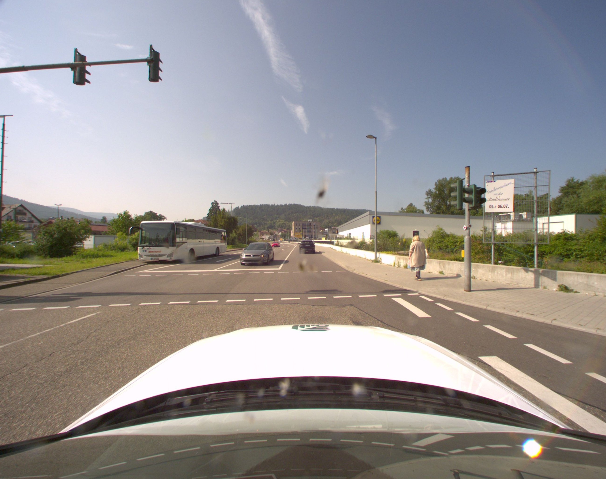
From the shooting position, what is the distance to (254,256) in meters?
14.1

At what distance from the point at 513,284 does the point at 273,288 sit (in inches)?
289

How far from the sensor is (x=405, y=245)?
142 feet

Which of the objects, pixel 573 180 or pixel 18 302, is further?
pixel 573 180

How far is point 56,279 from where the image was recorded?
939 centimetres

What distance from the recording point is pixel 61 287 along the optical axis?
817cm

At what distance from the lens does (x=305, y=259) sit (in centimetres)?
1828

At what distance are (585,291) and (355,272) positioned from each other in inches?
271

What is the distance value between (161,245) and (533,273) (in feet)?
61.0

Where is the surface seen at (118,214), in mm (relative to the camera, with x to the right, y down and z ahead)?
(-37899, -5106, 47514)

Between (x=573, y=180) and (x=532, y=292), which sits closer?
(x=532, y=292)

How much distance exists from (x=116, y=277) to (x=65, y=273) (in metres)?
2.13

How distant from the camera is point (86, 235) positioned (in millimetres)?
18665

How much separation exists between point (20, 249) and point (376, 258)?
23.9m

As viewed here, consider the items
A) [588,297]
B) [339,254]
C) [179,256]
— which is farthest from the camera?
[339,254]

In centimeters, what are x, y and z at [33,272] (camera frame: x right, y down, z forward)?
(-1143, 139, 991)

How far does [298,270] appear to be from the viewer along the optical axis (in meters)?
11.5

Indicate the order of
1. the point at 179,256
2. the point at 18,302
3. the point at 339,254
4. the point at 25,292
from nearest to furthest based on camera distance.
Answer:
the point at 18,302 < the point at 25,292 < the point at 179,256 < the point at 339,254

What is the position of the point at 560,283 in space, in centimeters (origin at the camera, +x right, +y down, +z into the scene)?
(691, 115, 597)

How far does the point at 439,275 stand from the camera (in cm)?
874

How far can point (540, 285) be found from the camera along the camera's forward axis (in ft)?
20.7

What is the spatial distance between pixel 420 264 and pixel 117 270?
14331 mm

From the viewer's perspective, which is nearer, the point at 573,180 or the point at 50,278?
the point at 50,278
